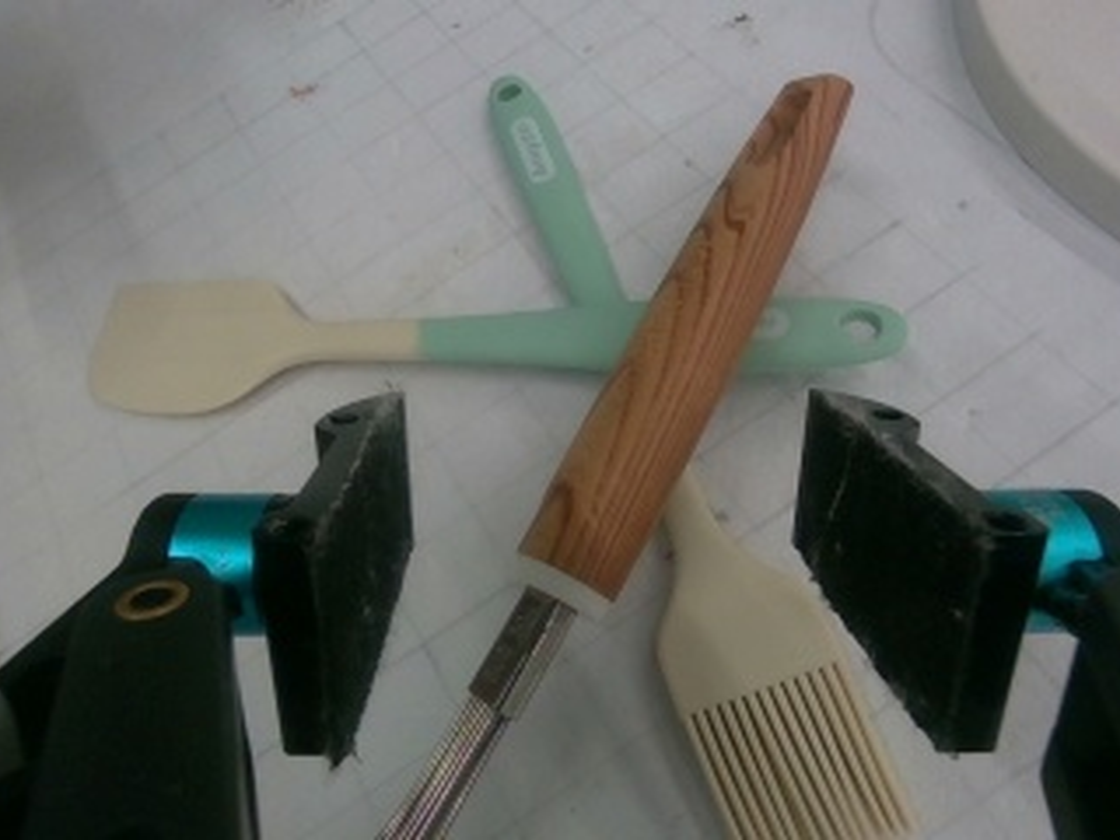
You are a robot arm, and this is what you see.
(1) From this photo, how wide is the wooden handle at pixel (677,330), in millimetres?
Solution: 19 mm
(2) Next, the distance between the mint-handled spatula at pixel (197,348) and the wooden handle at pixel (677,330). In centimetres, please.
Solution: 13.5 cm
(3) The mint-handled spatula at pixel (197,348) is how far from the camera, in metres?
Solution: 0.206 m
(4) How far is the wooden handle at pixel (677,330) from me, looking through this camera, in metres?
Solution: 0.139 m
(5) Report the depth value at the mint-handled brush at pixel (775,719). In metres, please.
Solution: 0.133 m
